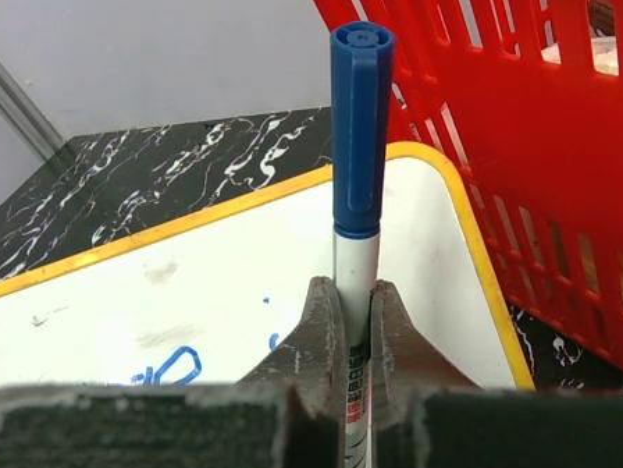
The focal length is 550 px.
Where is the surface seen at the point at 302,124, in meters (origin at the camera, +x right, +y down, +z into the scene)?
(-0.009, -0.116, 0.584)

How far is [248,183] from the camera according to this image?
0.539 meters

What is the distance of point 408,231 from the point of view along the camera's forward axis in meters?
0.191

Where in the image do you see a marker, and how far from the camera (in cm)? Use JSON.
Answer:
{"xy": [359, 152], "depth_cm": 10.6}

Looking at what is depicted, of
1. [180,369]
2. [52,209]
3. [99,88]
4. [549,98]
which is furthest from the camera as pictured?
[99,88]

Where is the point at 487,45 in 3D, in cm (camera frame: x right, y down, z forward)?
(5.8, -6.2, 17.3)

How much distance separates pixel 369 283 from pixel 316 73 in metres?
0.479

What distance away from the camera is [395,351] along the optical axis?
0.307 feet

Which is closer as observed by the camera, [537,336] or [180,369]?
[180,369]

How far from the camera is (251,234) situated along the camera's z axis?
0.203m

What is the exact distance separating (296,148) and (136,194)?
0.184m

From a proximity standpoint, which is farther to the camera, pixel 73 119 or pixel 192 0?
pixel 73 119

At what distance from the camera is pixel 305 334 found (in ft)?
0.346

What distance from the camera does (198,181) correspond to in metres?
0.577

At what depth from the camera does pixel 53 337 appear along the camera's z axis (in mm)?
216

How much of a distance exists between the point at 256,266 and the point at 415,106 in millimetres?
103

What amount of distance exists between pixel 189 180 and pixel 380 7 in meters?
0.408

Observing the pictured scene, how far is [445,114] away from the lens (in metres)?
0.231
